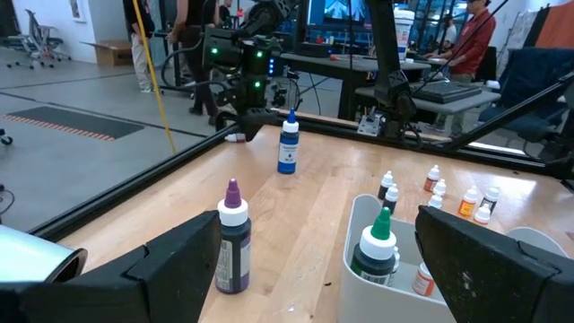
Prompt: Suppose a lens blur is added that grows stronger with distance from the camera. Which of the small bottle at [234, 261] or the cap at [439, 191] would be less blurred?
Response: The small bottle

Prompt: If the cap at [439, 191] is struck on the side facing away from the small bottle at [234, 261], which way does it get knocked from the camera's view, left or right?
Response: Left

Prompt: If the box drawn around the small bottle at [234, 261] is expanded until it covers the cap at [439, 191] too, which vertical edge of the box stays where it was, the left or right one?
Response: Left

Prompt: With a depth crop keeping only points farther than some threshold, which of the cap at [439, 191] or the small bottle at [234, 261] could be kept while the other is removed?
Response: The cap

